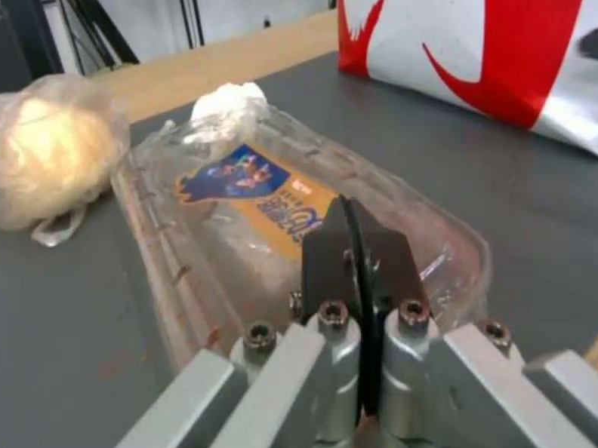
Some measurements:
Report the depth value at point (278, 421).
Roughly 6.6 cm.
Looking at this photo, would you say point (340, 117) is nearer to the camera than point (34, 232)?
no
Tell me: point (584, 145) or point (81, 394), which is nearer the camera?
Point (81, 394) is in front.
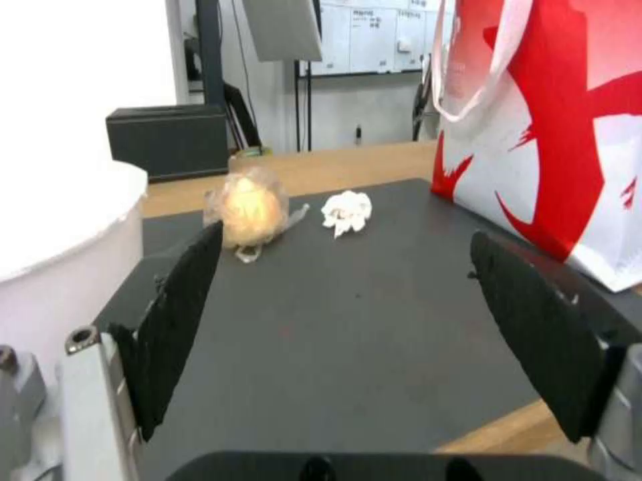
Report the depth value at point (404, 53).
Roughly 312.0 cm.
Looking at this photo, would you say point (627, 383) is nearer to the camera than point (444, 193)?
yes
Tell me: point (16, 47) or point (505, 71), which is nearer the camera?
Point (505, 71) is in front.
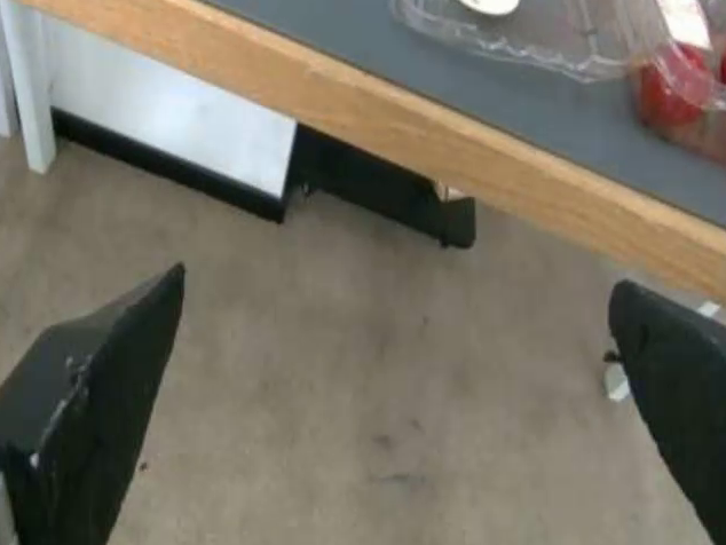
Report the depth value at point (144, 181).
Roughly 111.8 cm.
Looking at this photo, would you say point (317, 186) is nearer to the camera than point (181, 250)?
no
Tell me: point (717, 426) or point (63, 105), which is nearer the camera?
Point (717, 426) is in front.
